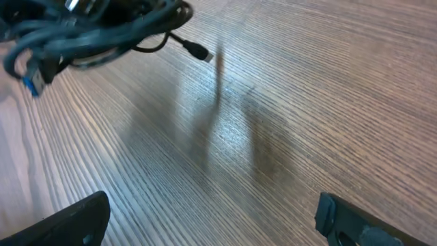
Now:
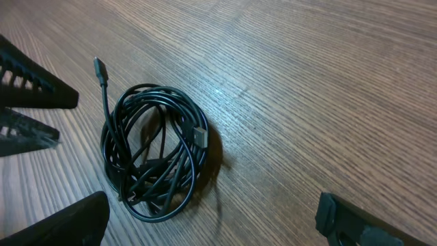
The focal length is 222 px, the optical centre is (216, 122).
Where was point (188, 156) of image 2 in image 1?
moved
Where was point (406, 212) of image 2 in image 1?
[398, 190]
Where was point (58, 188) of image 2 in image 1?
[82, 183]
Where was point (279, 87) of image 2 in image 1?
[283, 84]
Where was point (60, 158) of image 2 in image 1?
[82, 156]
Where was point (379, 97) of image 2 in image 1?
[374, 90]
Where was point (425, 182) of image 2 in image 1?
[414, 163]
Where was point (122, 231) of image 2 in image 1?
[145, 219]
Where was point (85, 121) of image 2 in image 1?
[104, 121]
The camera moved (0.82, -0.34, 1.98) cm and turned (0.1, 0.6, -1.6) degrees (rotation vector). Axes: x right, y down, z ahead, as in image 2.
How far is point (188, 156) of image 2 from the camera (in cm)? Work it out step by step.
Match in image 1: it moved, so can't triangulate
Depth by eye ≈ 16.8 cm
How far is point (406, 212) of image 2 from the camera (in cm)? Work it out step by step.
Match in image 1: (398, 190)
Lens distortion: small
With the camera's turn undone = (398, 190) rotated by (-0.1, -0.6, 1.6) degrees = (392, 195)
Shift in y = 195 - 212 = -17 px
Pixels from centre = 195 - 122 = 73 px
Depth = (focal length × move down - pixels from centre × move ahead) / shift = (222 × (-0.34) - 73 × 1.98) / (-17) = (-75.48 - 144.54) / (-17) = -220.02 / (-17) = 12.9 cm
